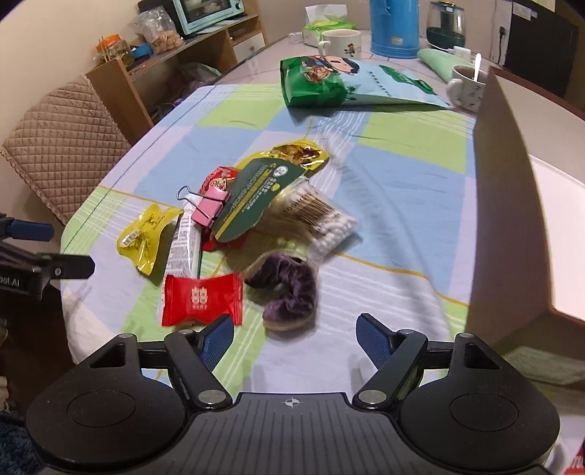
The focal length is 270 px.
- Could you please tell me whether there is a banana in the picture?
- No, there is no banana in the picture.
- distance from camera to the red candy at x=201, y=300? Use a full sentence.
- The camera is separated from the red candy at x=201, y=300 by 22.4 cm.
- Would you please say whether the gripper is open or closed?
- It is open.
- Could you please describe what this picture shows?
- A black gripper reaches over a table with a colourful striped covering, where several wrapped snack packets lie in a pile beside a large cardboard box, with mugs and a blue container in the background.
